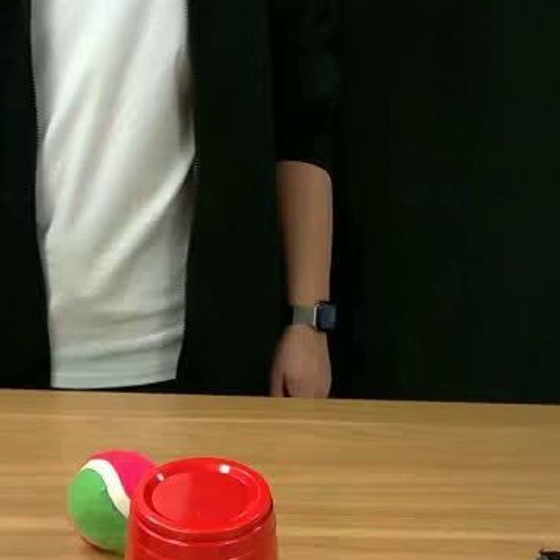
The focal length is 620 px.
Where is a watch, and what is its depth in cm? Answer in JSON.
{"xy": [317, 316], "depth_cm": 68.9}
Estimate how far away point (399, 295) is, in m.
0.886
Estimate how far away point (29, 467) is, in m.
0.512
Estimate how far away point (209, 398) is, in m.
0.650
